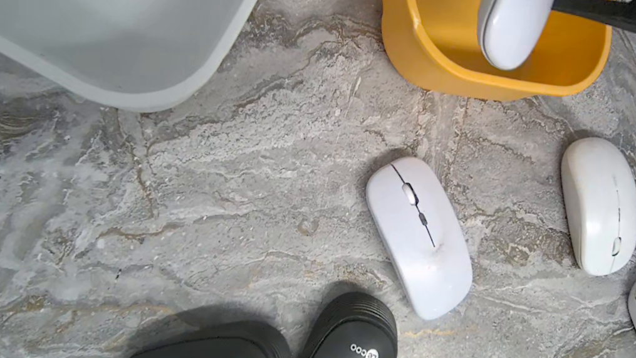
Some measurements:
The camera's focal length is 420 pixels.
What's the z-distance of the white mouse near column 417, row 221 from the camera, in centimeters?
Roughly 29 centimeters from the viewpoint.

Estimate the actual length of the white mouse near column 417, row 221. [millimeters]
It's 107 millimeters long.

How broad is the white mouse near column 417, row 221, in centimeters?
Looks like 5 centimeters.

